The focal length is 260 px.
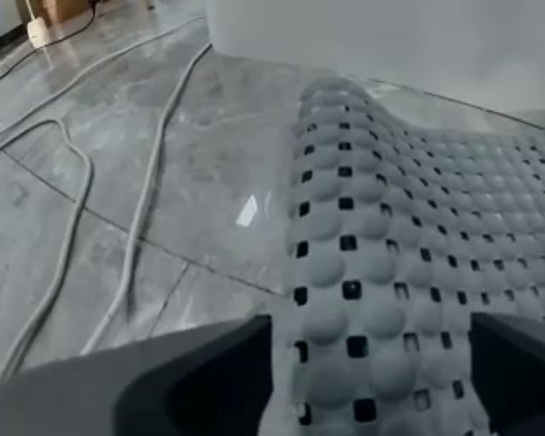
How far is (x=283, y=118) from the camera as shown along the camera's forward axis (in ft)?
1.015

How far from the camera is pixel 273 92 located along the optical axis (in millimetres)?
351

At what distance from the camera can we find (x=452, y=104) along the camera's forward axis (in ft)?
0.954

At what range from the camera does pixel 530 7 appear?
0.146 m

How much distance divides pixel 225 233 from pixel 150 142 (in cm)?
17.4

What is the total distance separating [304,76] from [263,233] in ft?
0.911

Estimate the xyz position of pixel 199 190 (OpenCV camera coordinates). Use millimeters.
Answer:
(-70, -25, 260)

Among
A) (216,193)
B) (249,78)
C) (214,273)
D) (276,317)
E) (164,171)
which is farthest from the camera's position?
(249,78)

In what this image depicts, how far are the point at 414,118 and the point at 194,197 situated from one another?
27.6cm

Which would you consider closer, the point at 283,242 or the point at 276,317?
the point at 276,317

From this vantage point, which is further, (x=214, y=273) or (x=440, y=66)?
(x=440, y=66)

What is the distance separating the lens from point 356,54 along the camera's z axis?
0.334 m

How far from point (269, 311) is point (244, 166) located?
0.479 ft

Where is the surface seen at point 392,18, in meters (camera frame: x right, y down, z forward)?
(0.139, -0.274, 0.266)

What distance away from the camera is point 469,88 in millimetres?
271

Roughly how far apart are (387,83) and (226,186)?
0.283 metres

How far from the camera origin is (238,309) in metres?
0.189

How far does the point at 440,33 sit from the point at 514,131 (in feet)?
0.597

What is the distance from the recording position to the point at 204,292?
20.1 centimetres

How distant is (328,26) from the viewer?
324 mm

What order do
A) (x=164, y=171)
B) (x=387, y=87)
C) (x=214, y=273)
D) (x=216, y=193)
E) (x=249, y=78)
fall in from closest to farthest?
1. (x=214, y=273)
2. (x=216, y=193)
3. (x=164, y=171)
4. (x=387, y=87)
5. (x=249, y=78)

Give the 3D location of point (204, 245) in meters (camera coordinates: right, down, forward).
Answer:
(-0.055, 0.022, 0.224)

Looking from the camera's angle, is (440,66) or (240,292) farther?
(440,66)
